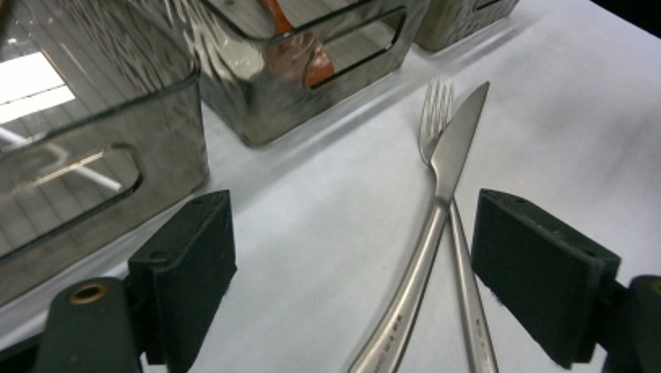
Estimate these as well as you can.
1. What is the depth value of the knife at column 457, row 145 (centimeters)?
23.3 centimeters
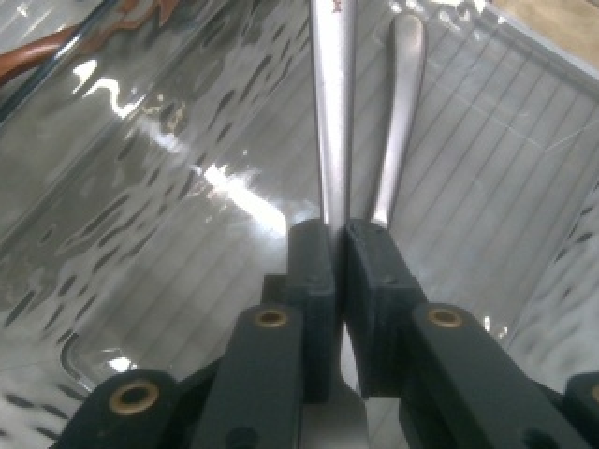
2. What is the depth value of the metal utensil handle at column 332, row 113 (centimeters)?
8.4 centimeters
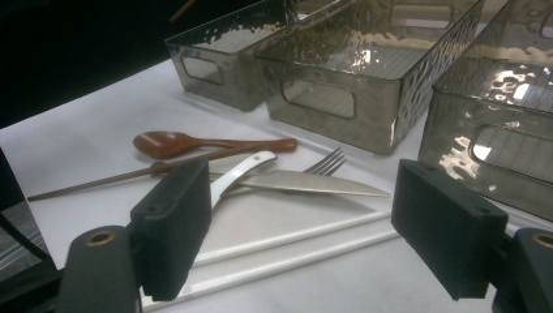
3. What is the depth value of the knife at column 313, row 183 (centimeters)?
23.0 centimeters
